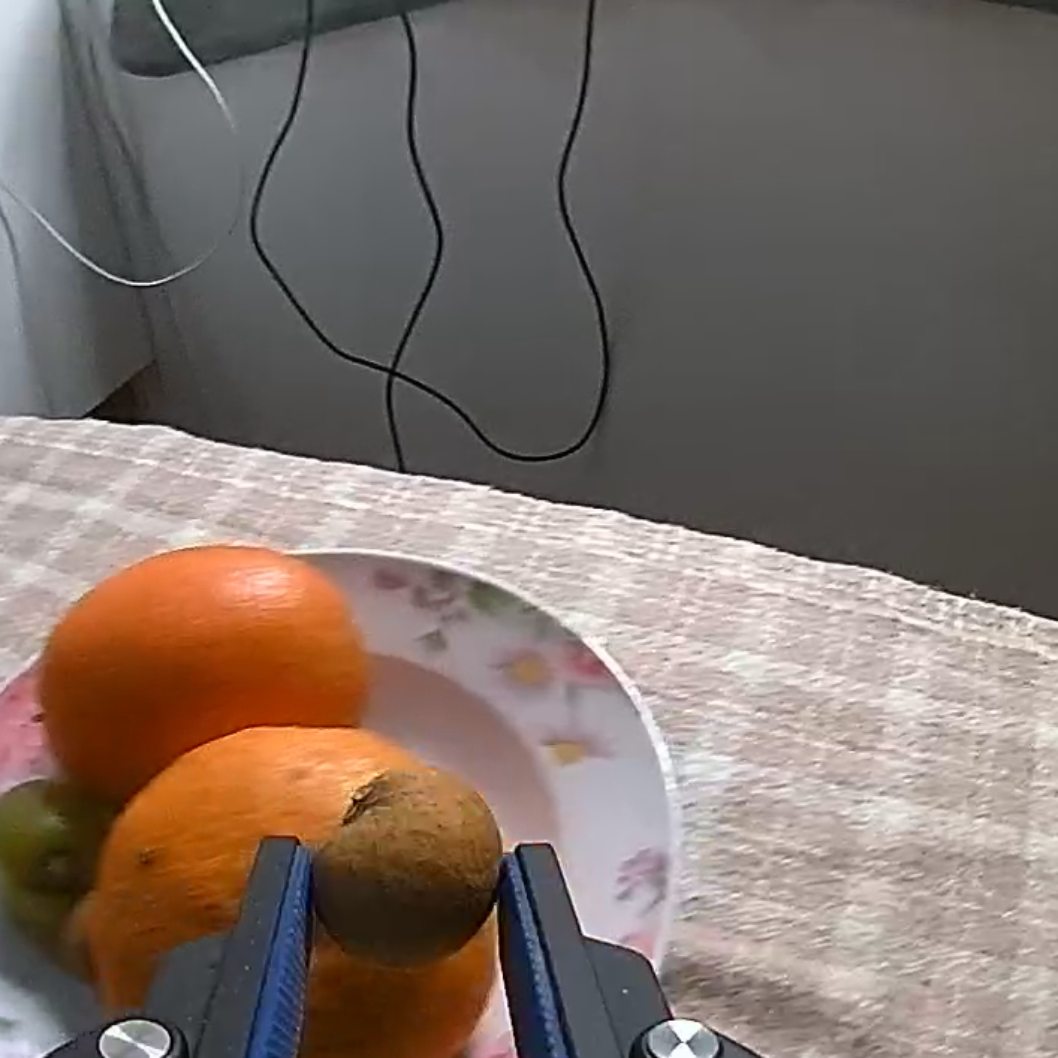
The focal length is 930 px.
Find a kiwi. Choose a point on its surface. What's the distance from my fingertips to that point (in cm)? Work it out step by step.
Where the fingertips would meet: at (402, 890), depth: about 12.9 cm
Kiwi: at (409, 867), depth: about 11.2 cm
Ahead = object depth - fingertip depth = 11.2 - 12.9 = -1.7 cm
Right of the fingertips: about 0.1 cm
Down from the fingertips: about -0.8 cm
Distance = sqrt(ahead^2 + right^2 + down^2) = sqrt((-1.7)^2 + 0.1^2 + (-0.8)^2) = 1.9 cm
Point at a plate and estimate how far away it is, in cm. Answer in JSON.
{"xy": [591, 722], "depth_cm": 20.4}
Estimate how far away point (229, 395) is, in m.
0.711
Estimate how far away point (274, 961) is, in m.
0.094
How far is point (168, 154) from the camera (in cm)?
59.2
